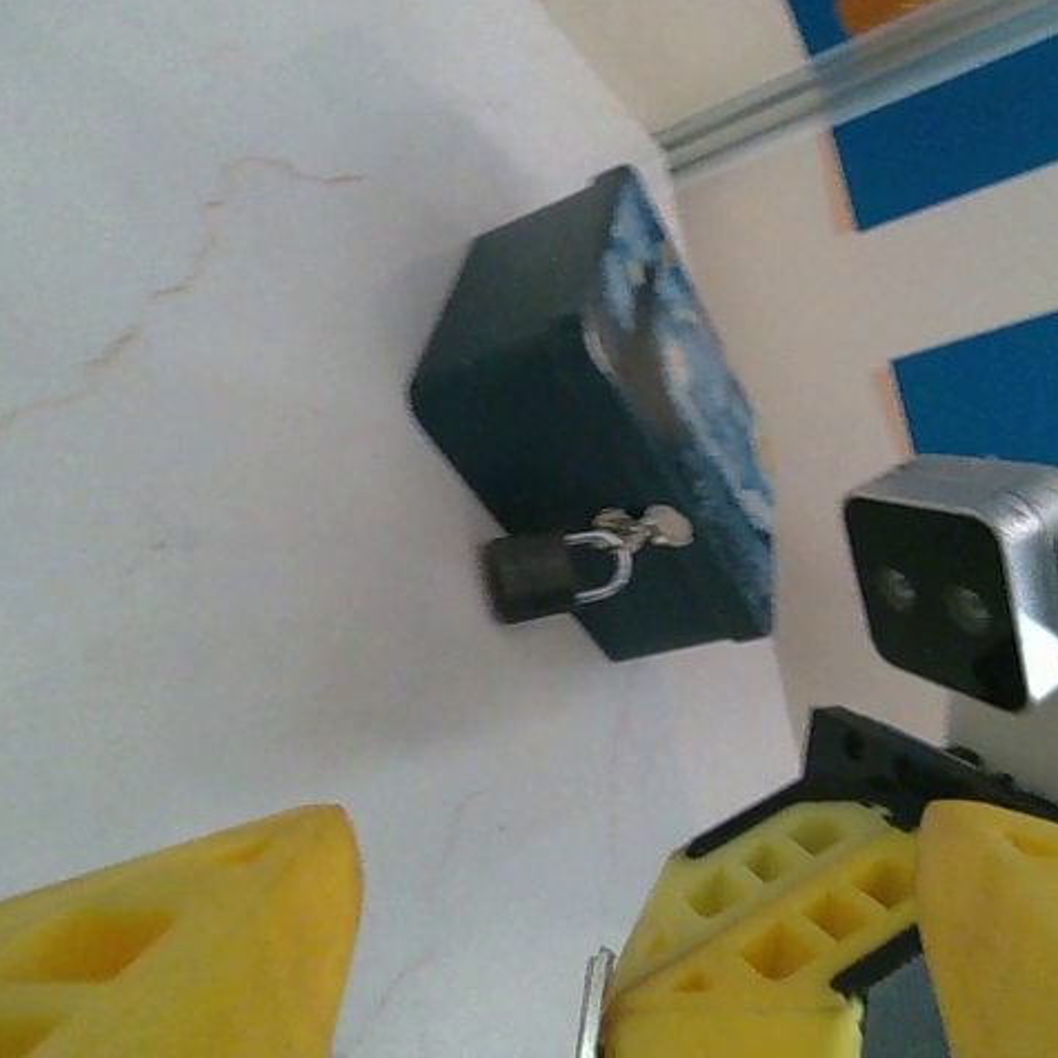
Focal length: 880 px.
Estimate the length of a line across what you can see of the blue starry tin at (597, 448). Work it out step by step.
Actual span ≈ 19.2 cm
Endpoints: (508, 224), (677, 650)
Span in the image = √((677 - 508)² + (650 - 224)²) = 458 px
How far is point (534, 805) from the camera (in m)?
0.315
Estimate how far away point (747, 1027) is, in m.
0.128
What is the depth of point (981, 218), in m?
0.670
